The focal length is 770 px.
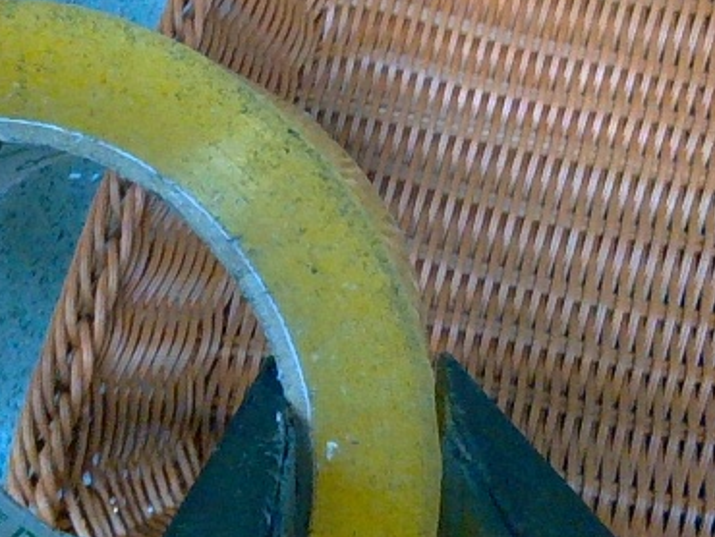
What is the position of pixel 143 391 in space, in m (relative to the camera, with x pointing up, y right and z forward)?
(-0.037, -0.064, 0.229)

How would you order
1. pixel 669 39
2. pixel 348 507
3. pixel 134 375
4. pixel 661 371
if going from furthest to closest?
1. pixel 669 39
2. pixel 661 371
3. pixel 134 375
4. pixel 348 507

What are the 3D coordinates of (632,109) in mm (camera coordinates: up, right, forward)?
(55, 93, 269)

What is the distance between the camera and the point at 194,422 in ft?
0.798

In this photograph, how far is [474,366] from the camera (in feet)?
0.826

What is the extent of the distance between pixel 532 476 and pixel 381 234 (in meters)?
0.034

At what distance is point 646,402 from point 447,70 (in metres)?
0.126

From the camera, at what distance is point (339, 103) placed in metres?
0.267

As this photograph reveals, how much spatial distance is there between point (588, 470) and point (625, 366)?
34mm

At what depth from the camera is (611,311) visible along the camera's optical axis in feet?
0.842

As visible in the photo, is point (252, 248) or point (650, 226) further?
point (650, 226)

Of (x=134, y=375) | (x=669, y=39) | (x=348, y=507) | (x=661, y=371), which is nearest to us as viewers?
(x=348, y=507)

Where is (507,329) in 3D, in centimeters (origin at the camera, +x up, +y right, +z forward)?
(-1.9, 4.7, 25.4)

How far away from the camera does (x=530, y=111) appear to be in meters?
0.268

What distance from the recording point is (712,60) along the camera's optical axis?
0.273m

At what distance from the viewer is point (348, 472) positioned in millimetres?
91

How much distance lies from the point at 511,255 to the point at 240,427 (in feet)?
0.611

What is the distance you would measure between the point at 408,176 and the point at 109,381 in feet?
0.384

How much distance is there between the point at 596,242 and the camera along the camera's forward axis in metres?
0.260

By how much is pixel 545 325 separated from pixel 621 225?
42mm

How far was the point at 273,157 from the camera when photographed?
0.300 ft

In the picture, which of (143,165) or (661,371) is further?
(661,371)
